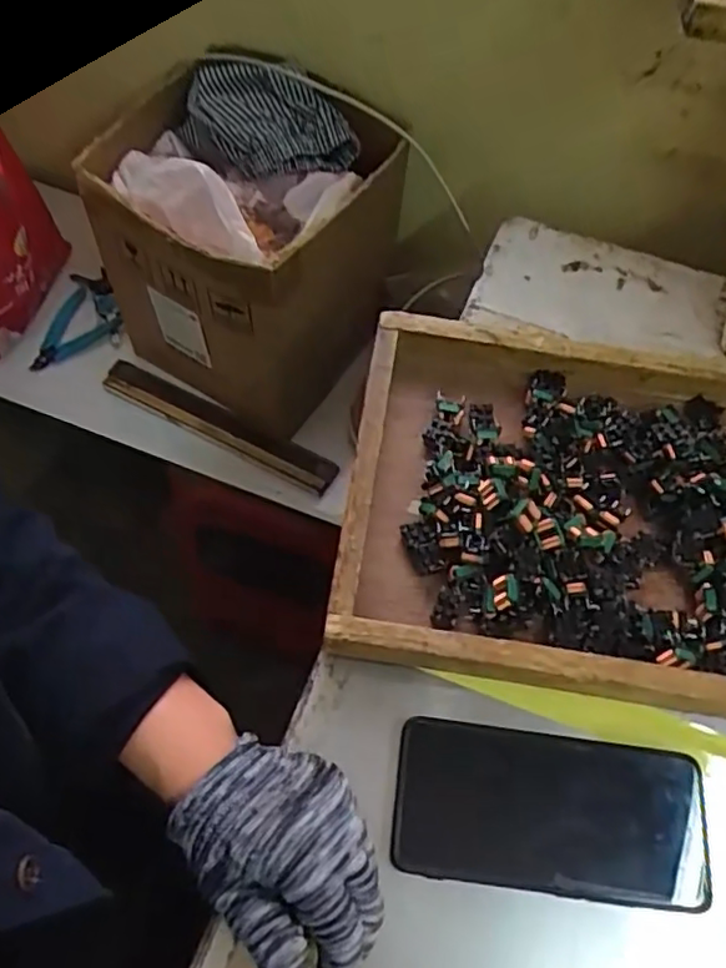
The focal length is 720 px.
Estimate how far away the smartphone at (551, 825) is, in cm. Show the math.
Opposite edges: (396, 793), (707, 838)
Real size across the view ≈ 16.5 cm
Apparent size = sqrt((707 - 396)^2 + (838 - 793)^2) = 314 px
Depth = focal length * real size / apparent size = 720 * 16.5 / 314 = 37.8 cm
